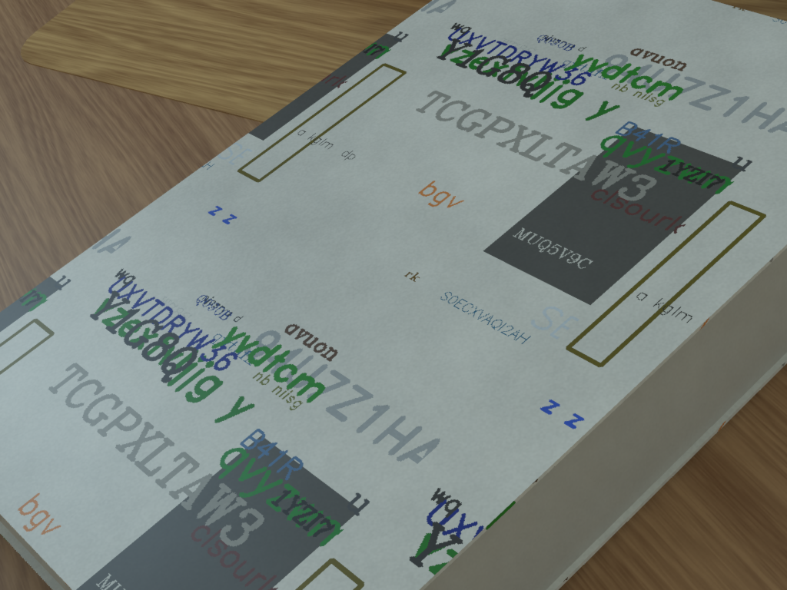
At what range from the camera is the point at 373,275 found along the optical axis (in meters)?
0.331

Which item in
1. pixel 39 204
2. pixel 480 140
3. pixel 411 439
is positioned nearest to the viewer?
pixel 411 439

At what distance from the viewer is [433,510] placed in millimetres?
273

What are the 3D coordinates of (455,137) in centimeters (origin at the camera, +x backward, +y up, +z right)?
(-36.3, 4.2, 1.6)

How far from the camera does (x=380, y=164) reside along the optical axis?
36.3cm

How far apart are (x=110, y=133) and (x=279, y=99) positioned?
0.063 meters

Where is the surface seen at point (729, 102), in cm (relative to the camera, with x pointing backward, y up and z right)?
(-34.3, 4.8, 8.4)

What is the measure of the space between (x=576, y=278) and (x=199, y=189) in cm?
11.9

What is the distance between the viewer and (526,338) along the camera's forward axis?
301 millimetres

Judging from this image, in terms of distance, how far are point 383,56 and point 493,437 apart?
0.517 ft

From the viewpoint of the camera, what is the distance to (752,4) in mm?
433

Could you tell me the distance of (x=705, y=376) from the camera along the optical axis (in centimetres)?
30.2

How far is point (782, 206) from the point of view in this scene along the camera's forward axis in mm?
310

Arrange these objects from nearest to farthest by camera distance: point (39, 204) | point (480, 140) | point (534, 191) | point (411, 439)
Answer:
point (411, 439) → point (534, 191) → point (480, 140) → point (39, 204)

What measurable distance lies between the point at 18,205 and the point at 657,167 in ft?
0.756

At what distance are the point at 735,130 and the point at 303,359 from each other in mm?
119

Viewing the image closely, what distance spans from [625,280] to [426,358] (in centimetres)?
4.7

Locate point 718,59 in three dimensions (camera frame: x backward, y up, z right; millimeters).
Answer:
(-357, 61, 85)

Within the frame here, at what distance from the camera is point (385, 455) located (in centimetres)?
28.7

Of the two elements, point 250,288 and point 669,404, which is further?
point 250,288

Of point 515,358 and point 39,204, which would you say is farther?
point 39,204

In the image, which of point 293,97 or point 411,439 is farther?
point 293,97

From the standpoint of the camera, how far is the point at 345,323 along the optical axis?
32.1cm
